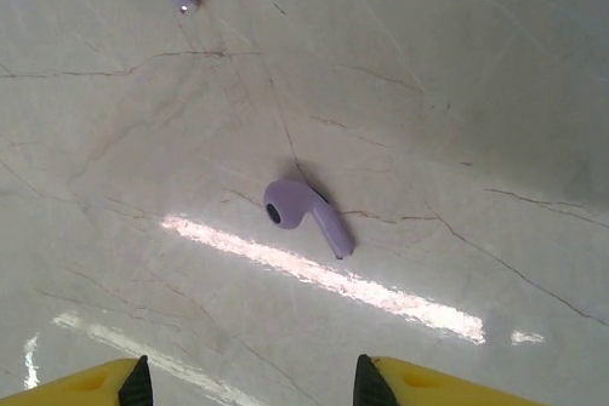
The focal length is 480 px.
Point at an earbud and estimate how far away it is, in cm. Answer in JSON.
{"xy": [289, 200], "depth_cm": 14.3}
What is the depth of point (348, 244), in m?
0.148
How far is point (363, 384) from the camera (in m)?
0.085
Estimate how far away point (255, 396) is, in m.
0.186
